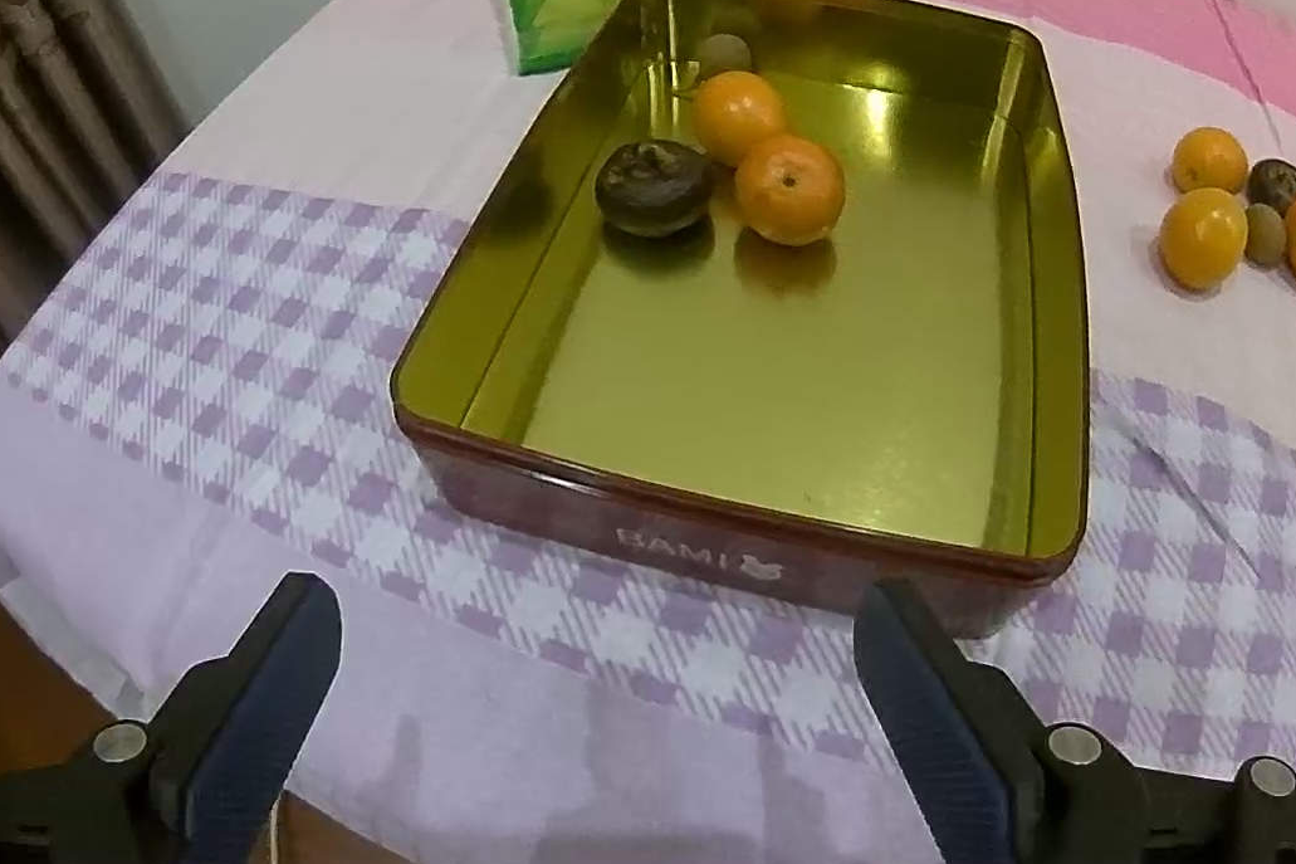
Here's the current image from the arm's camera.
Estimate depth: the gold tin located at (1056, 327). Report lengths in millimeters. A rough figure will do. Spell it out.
two hundred seven millimetres
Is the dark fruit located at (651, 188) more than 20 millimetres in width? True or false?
true
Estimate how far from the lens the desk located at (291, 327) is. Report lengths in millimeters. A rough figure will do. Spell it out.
two hundred seventy-nine millimetres
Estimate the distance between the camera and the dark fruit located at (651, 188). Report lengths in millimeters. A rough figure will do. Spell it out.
two hundred sixty-four millimetres
